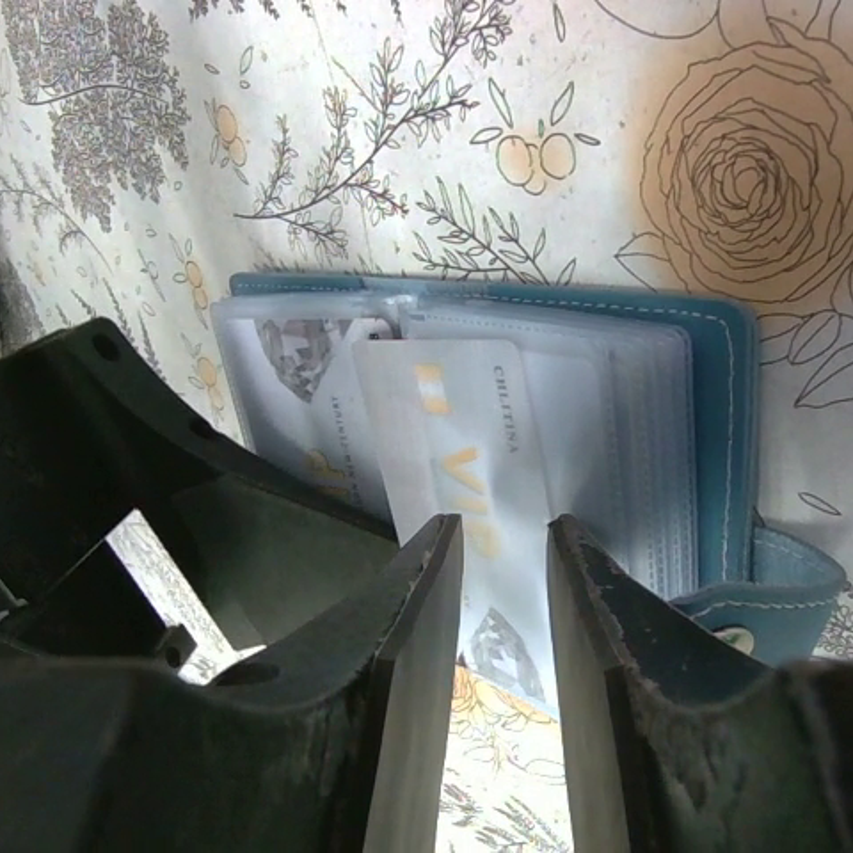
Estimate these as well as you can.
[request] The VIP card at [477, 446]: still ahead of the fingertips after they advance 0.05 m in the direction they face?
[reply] No.
